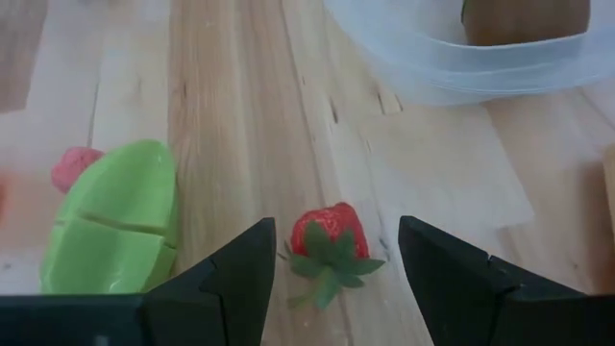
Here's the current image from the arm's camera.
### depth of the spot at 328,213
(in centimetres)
~12.1 centimetres

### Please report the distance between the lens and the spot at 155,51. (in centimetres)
~19.7 centimetres

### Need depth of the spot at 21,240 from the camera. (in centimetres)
~15.3 centimetres

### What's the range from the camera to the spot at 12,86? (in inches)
~7.6 inches

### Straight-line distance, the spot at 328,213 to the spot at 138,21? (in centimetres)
~19.2 centimetres

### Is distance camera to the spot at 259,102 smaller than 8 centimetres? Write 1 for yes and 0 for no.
0

